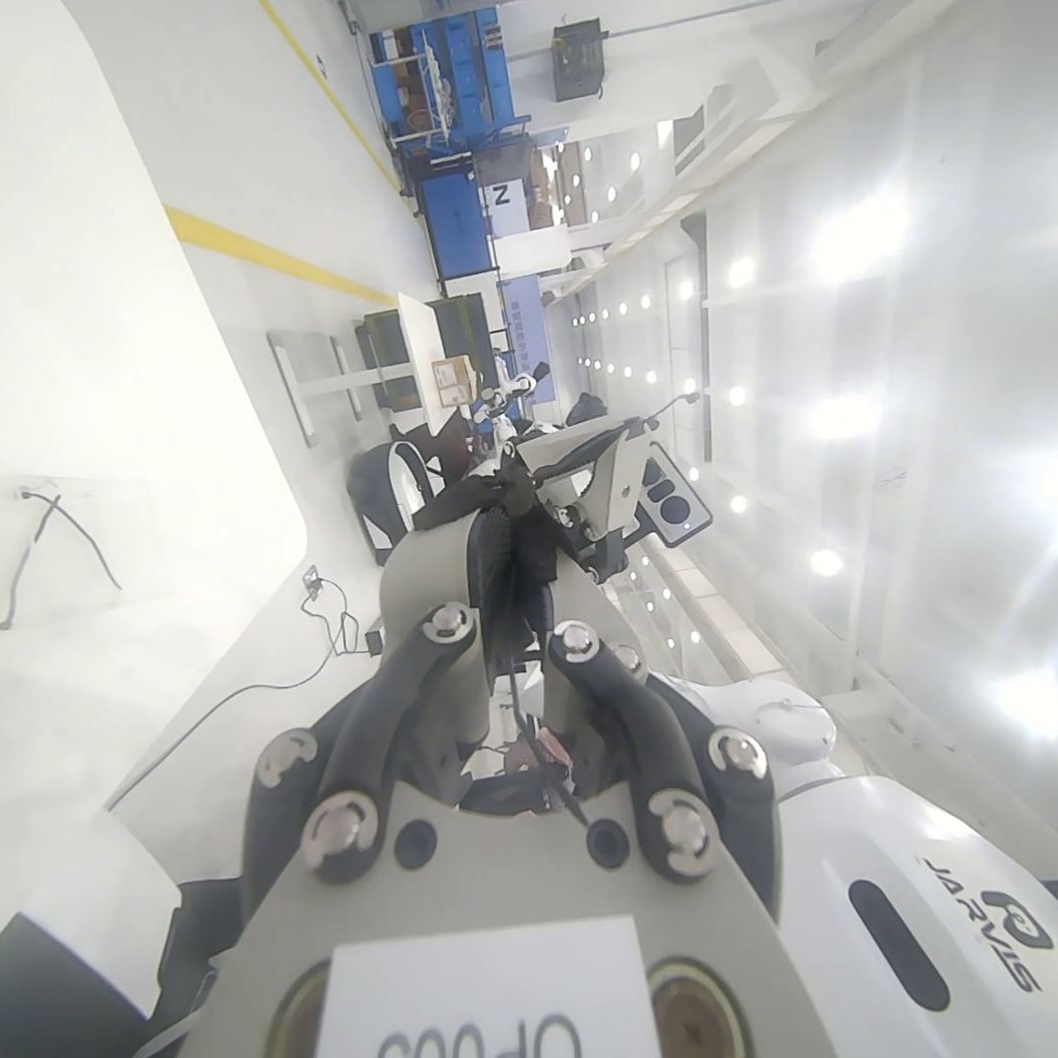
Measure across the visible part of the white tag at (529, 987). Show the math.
True size ≈ 3.5 cm
Opposite edges: (329, 987), (646, 987)
Size in pixels = 646 - 329 = 317 px
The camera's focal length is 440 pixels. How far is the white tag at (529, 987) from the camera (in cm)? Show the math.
Depth = focal length × true size / size in pixels = 440 × 3.5 / 317 = 4.9 cm
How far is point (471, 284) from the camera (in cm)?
574.0
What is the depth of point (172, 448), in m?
0.431
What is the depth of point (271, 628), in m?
1.549
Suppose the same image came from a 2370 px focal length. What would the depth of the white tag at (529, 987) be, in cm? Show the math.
Depth = focal length × true size / size in pixels = 2370 × 3.5 / 317 = 26.2 cm
